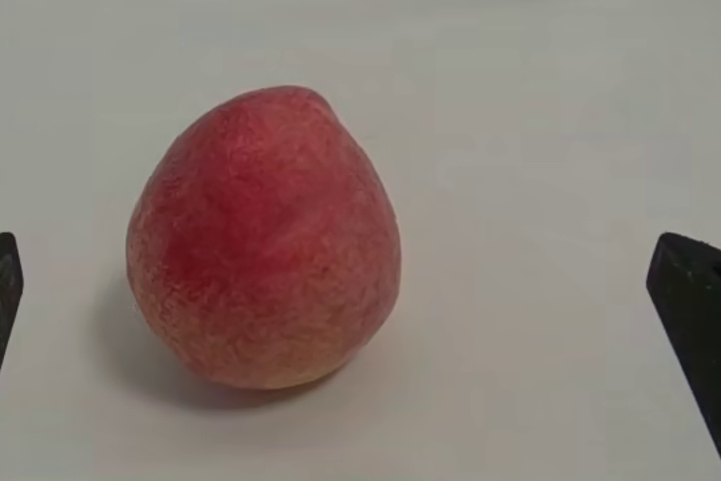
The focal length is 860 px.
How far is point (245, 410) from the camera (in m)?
0.237
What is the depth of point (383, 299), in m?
0.221
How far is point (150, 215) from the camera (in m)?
0.214
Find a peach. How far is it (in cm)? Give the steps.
Pixel: (266, 239)
Opposite edges: (179, 135), (347, 361)
Apparent size = sqrt((347 - 179)^2 + (361 - 135)^2) = 282 px
Physical size ≈ 7.1 cm
Distance = focal length * physical size / apparent size = 860 * 7.1 / 282 = 21.7 cm
